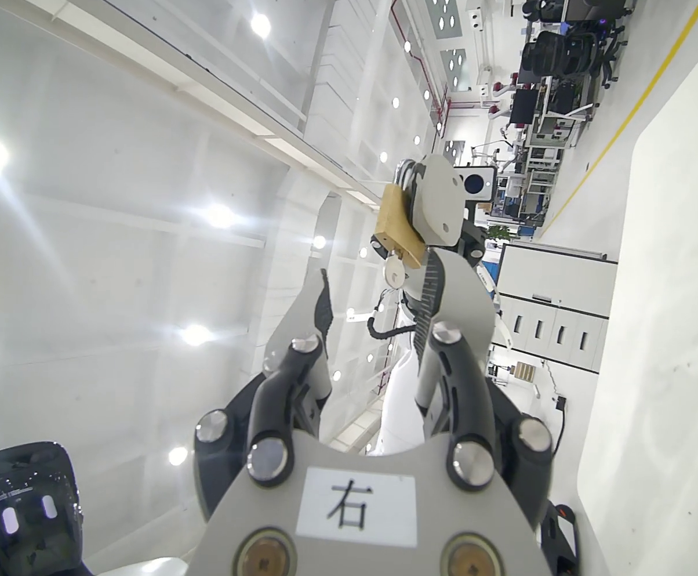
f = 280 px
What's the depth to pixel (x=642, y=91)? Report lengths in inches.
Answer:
77.5 inches
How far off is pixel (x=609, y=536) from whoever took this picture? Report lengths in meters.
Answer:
0.286 meters
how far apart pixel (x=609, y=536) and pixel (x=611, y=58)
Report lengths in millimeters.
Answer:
4844 millimeters
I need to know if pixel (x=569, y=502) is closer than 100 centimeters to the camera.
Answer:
No
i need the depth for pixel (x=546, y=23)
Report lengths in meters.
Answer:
3.039 meters
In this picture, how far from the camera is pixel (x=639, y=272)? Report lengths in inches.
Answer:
13.8 inches
